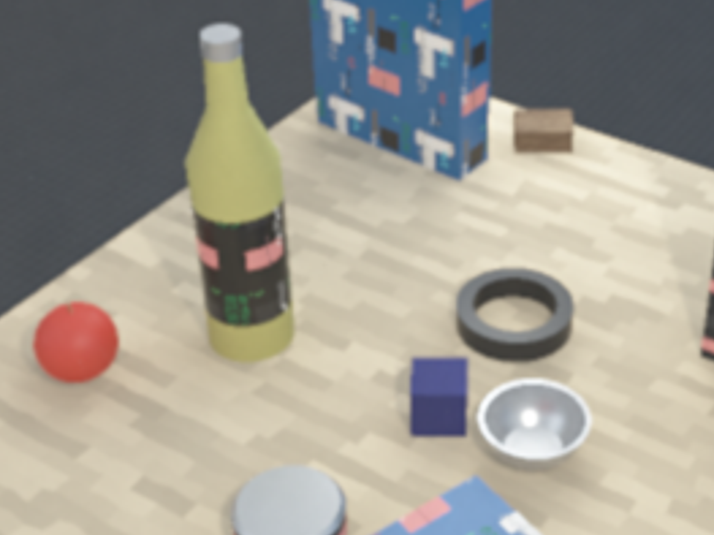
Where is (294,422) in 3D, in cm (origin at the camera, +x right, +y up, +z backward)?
(-5.0, -12.7, -116.6)

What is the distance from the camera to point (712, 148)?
2.830m

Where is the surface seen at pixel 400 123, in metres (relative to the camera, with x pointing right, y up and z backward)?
(0.046, 0.151, -1.450)

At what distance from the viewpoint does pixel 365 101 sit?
147.0 centimetres

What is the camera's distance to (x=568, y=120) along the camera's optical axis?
1.471m

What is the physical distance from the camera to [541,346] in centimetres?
120.4

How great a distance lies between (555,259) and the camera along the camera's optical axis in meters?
1.326

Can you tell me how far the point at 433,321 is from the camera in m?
1.260

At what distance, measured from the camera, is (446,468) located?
43.93 inches

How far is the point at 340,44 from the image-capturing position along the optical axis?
145.0cm

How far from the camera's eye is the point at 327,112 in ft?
4.984

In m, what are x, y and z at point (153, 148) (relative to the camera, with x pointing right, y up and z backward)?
(-0.415, 0.247, -2.904)
